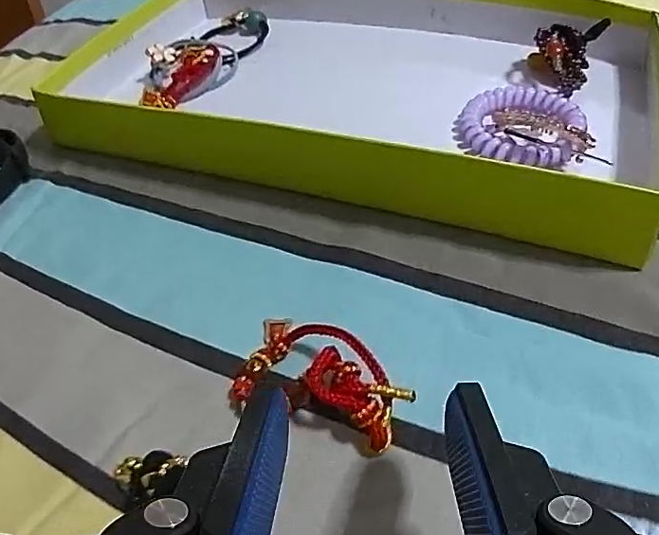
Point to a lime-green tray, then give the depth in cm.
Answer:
(329, 169), 20.3 cm

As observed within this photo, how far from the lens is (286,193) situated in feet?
0.733

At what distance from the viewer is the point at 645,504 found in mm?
126

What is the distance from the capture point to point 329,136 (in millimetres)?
190

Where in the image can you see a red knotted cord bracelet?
(338, 378)

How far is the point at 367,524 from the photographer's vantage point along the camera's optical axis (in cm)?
13.8

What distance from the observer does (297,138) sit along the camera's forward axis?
19.7 centimetres

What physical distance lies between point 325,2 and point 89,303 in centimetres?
22.0

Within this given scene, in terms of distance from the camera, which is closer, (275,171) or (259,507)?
(259,507)

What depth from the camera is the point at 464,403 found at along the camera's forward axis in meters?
0.108

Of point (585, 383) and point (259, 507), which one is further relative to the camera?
point (585, 383)

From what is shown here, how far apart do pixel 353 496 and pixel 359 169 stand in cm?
10.7

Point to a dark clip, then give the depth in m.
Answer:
(566, 51), 0.236 m

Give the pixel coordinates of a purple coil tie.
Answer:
(474,121)

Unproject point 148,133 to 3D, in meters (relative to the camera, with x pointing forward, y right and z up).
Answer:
(0.230, -0.076, 0.055)

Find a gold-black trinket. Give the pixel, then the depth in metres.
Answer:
(144, 468), 0.144 metres

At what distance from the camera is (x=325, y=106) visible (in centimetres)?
25.9

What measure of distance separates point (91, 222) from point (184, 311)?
0.234ft

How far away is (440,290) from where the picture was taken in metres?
0.183

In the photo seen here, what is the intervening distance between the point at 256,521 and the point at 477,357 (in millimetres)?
97

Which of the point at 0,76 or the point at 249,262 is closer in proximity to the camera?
the point at 249,262

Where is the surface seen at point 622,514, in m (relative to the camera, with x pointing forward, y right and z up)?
(0.126, 0.074, -0.064)
